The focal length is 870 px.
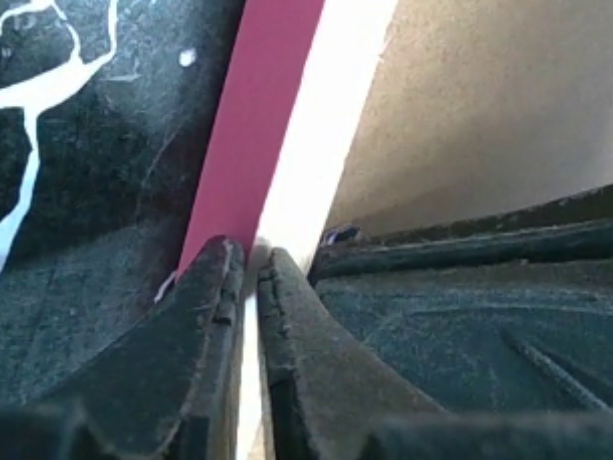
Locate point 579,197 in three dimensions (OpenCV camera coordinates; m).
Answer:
(0.049, -0.006, 0.159)

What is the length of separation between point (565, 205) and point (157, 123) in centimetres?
7.4

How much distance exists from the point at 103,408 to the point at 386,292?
0.264 ft

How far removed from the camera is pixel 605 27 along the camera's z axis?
18.9 cm

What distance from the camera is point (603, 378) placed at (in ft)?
0.495

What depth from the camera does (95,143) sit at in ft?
0.459

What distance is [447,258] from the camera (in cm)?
15.7

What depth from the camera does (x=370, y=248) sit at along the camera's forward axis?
16.1 centimetres

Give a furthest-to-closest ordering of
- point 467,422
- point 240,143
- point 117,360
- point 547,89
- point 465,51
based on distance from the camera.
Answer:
1. point 547,89
2. point 465,51
3. point 240,143
4. point 117,360
5. point 467,422

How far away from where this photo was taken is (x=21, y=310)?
5.95 inches

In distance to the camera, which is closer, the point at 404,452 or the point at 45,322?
the point at 404,452

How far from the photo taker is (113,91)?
0.447 feet

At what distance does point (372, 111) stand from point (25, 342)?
2.98 inches

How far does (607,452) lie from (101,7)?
0.360 feet

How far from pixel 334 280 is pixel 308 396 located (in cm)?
8.0

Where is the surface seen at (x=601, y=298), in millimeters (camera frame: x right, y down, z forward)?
(46, 10, 141)

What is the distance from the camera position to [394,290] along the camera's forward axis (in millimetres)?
152

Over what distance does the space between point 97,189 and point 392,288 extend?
0.176 ft

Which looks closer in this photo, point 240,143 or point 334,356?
point 334,356

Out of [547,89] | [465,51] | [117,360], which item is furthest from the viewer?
[547,89]

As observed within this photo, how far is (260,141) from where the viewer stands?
0.462ft

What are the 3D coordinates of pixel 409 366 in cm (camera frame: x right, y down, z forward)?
(1.8, 2.4, 15.9)
